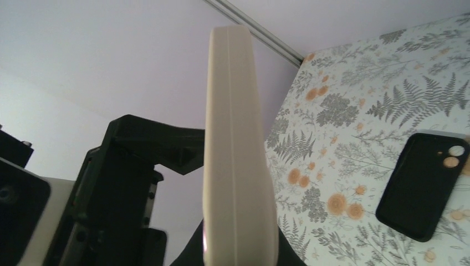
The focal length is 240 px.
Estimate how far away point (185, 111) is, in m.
0.727
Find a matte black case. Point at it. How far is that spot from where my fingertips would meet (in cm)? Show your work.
Where the fingertips would meet: at (240, 219), depth ≈ 9.5 cm
Matte black case: at (422, 182), depth ≈ 34.1 cm
Ahead = object depth - fingertip depth = 34.1 - 9.5 = 24.6 cm
Right of the fingertips ≈ 26.7 cm
Down from the fingertips ≈ 3.5 cm
Total distance = √(ahead² + right² + down²) = √(24.6² + 26.7² + 3.5²) = 36.5 cm
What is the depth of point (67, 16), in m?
0.587
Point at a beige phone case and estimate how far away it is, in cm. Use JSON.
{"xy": [239, 205], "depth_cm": 6.0}
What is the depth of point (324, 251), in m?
0.430
